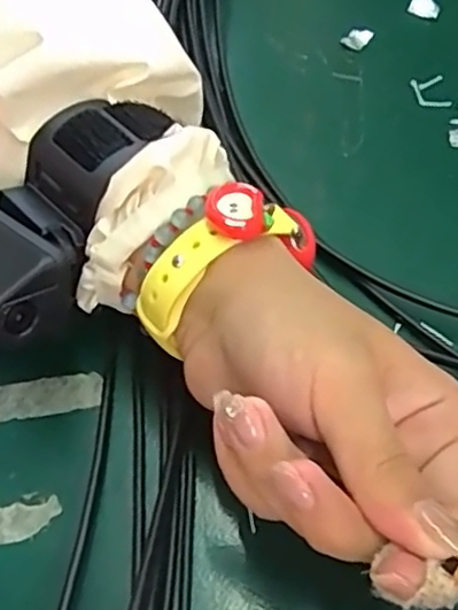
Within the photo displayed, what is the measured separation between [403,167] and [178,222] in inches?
5.94

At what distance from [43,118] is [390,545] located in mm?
176

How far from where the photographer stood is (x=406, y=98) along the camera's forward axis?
35.2 cm

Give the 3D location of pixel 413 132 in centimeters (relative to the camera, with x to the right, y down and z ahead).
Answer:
(8.9, -8.2, 34.0)

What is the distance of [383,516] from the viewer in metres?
0.162

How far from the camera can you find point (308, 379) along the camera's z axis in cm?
17.6

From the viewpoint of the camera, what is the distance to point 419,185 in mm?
326

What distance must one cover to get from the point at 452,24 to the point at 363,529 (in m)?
0.313

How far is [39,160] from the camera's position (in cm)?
24.3

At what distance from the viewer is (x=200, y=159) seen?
0.767 ft

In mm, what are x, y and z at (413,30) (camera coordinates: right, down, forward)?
(100, -145, 383)

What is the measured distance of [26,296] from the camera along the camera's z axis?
21.6 centimetres

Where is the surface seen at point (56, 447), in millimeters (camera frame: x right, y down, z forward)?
(-61, 51, 251)

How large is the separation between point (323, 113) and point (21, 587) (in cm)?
24.6

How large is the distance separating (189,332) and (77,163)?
0.066 m

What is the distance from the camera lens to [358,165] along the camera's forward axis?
1.079 feet

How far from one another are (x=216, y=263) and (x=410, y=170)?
15.4 centimetres

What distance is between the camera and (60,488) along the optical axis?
242mm
